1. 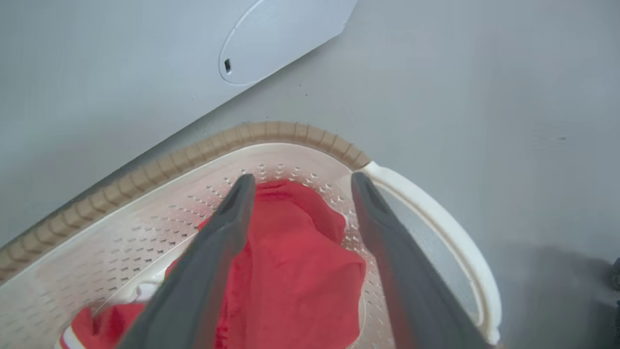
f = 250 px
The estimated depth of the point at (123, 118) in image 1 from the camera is 17.8 cm.
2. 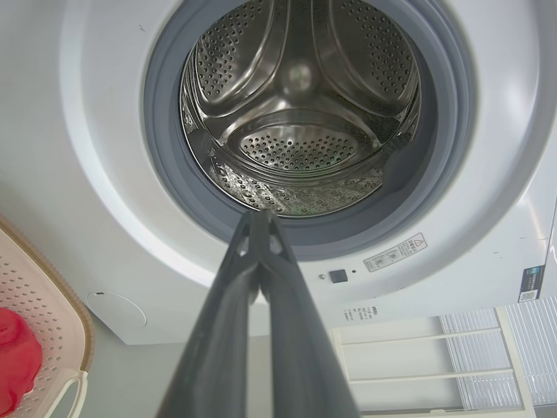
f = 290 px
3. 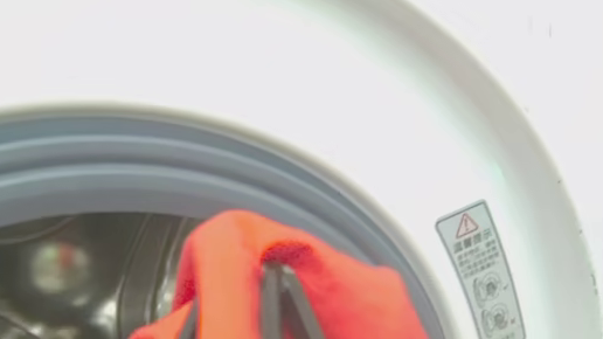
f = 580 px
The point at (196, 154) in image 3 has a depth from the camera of 20.6 cm.
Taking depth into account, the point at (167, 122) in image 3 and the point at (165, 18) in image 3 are 3.4 cm apart.
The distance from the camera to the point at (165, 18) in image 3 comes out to 19.5 cm.
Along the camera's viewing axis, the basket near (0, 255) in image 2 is 33.5 cm out.
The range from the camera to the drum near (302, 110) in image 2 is 67.6 cm.
